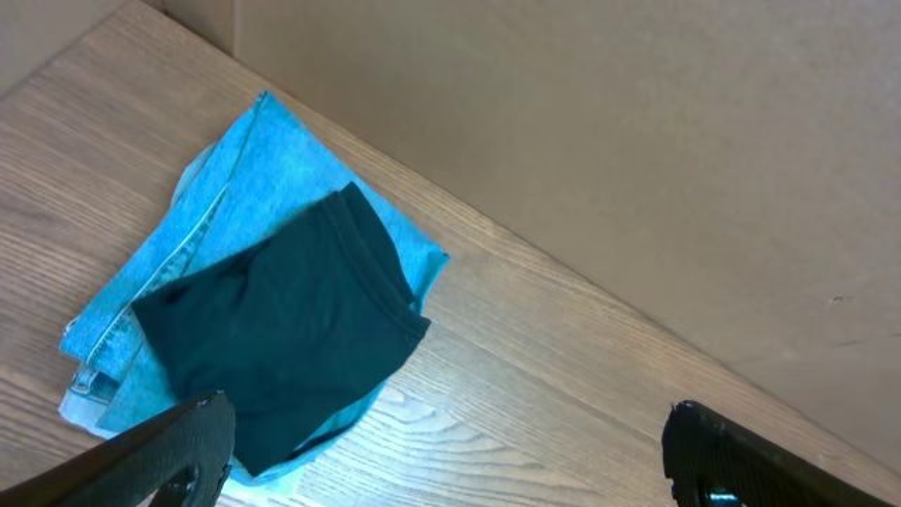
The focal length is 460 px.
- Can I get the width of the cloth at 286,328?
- About 19 centimetres
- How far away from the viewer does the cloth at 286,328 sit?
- About 33 centimetres
